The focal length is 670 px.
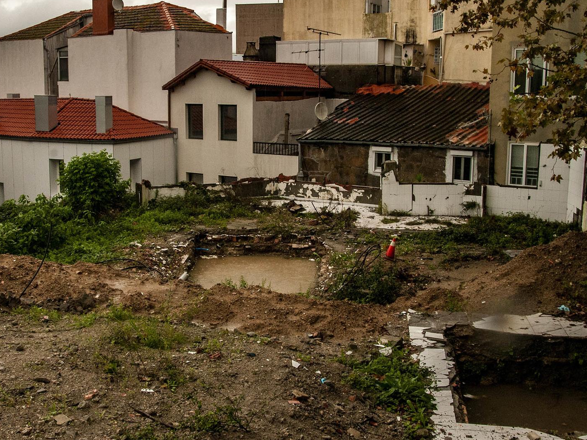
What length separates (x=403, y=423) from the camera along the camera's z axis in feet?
24.5

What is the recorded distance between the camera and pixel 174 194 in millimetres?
21370

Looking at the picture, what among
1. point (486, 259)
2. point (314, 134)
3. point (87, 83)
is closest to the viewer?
point (486, 259)

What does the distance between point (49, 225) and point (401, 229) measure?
903cm

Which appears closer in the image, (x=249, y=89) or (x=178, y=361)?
(x=178, y=361)

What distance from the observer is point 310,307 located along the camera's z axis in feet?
37.4

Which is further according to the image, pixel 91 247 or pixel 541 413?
pixel 91 247

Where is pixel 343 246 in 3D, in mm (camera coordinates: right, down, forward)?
(1221, 661, 16785)

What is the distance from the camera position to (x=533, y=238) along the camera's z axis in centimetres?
1632

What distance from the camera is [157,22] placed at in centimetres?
2937

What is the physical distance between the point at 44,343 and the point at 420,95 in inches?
755

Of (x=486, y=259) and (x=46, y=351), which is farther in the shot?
(x=486, y=259)

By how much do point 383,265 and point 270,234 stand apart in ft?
16.8

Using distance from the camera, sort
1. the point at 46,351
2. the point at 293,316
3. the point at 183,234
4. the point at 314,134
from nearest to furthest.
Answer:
the point at 46,351 → the point at 293,316 → the point at 183,234 → the point at 314,134

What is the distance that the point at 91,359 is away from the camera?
7956 millimetres

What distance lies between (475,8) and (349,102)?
22.0 ft

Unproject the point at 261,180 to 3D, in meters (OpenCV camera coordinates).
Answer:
(-1.07, -1.32, 22.35)

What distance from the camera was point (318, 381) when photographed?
810 cm

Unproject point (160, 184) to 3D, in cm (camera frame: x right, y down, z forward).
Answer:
(-524, -141, 2637)

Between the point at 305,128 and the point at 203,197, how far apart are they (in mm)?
8535

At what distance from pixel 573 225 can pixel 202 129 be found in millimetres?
15059

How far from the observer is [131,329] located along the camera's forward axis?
29.3 feet

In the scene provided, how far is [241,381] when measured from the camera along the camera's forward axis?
7787 millimetres
